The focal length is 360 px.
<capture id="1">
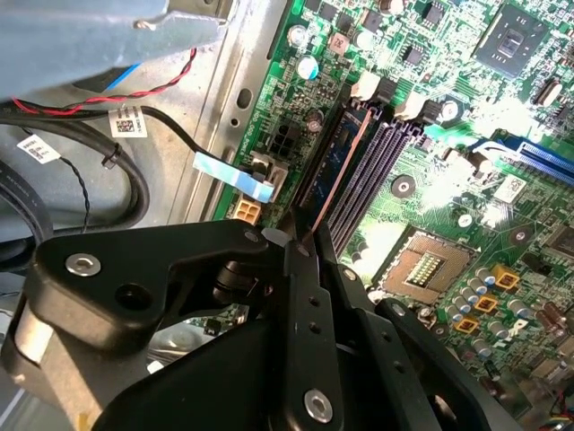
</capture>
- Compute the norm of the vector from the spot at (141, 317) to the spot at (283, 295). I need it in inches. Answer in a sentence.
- The actual distance between the spot at (141, 317) and the spot at (283, 295) is close to 1.4 in.
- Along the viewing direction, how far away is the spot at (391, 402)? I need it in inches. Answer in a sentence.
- From where the picture was taken, the spot at (391, 402) is about 2.6 in away.
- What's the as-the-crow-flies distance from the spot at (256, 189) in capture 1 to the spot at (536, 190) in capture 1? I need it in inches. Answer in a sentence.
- The distance separating the spot at (256, 189) in capture 1 and the spot at (536, 190) in capture 1 is roughly 5.7 in.
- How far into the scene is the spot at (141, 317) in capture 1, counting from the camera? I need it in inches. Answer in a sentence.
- The distance between the camera and the spot at (141, 317) in capture 1 comes out to 2.5 in.
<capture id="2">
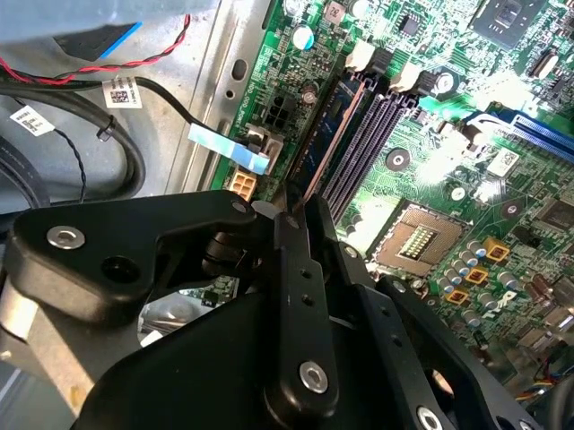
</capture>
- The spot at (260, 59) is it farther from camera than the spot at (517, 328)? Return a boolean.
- False
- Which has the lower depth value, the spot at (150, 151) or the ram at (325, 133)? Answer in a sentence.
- Out of the spot at (150, 151) and the ram at (325, 133), closest to the camera is the ram at (325, 133).
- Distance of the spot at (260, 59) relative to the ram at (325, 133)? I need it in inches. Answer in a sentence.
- The 3D distance between the ram at (325, 133) and the spot at (260, 59) comes to 1.7 in.
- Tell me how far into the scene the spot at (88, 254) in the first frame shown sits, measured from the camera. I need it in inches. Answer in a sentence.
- Relative to the camera, the spot at (88, 254) in the first frame shown sits at a depth of 2.8 in.
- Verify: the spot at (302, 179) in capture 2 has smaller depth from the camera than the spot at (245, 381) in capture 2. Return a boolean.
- False
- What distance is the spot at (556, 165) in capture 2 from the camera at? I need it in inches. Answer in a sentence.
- From the look of it, the spot at (556, 165) in capture 2 is 7.1 in from the camera.
